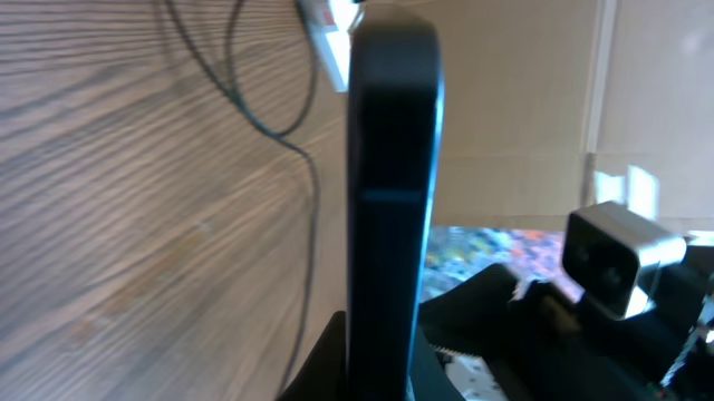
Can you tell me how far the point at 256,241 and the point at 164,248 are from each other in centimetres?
11.2

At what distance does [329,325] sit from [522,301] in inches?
7.33

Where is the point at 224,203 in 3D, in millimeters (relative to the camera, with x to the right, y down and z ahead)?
(-122, 2, 333)

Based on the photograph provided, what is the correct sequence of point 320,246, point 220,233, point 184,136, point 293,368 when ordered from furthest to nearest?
1. point 320,246
2. point 293,368
3. point 220,233
4. point 184,136

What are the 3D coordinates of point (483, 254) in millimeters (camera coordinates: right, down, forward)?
(377, 160, 1087)

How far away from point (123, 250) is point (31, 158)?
7.7 cm

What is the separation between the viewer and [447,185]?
1.023 metres

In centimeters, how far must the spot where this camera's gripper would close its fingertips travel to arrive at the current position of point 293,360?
40.2

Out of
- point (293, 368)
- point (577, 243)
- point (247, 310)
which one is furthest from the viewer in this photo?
point (293, 368)

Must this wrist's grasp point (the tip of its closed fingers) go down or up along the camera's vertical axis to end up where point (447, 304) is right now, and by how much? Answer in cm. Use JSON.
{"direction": "down", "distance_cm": 2.8}

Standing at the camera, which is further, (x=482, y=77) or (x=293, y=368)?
(x=482, y=77)

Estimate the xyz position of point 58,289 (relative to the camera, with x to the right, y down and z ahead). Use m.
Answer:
(-0.173, 0.051, 0.207)

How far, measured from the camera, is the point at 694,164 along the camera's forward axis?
0.817 m

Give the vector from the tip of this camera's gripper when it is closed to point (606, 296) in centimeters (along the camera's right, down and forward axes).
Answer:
(11.9, 1.2, 7.6)

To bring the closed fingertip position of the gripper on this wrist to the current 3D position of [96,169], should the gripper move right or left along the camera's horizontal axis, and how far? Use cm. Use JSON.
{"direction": "left", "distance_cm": 16.3}

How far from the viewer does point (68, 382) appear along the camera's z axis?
0.213m

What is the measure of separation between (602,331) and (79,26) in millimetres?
339

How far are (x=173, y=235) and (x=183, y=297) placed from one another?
0.172 ft

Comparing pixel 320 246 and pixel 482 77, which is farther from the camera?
pixel 482 77

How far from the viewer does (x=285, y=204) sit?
42.7cm

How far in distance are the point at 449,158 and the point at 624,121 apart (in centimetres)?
40.5

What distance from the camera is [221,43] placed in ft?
1.067

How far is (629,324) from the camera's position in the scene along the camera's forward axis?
17.1cm

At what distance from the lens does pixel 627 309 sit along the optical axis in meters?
0.160

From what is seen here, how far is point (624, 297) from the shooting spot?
0.529 ft

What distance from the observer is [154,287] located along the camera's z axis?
0.266m
